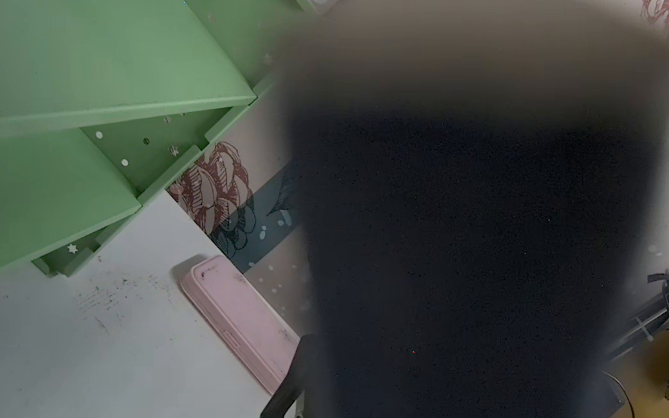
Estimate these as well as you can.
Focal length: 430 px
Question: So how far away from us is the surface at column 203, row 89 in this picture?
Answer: The surface at column 203, row 89 sits about 32.8 centimeters away.

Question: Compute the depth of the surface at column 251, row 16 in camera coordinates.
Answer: Around 40.5 centimeters.

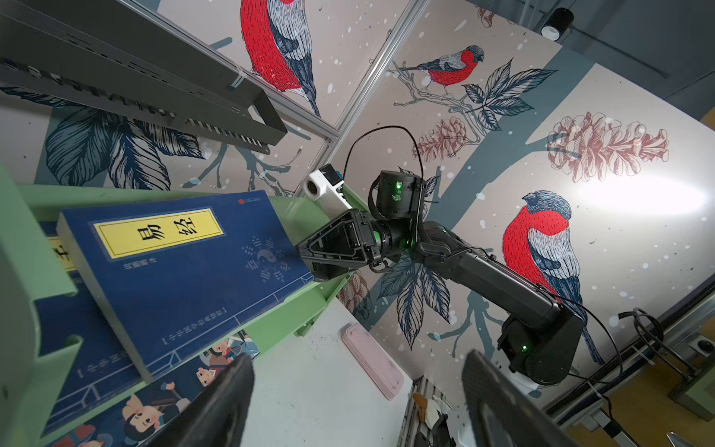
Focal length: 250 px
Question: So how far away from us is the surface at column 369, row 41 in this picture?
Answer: The surface at column 369, row 41 sits about 76.3 centimeters away.

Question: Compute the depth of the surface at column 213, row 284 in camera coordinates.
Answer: Around 22.0 centimeters.

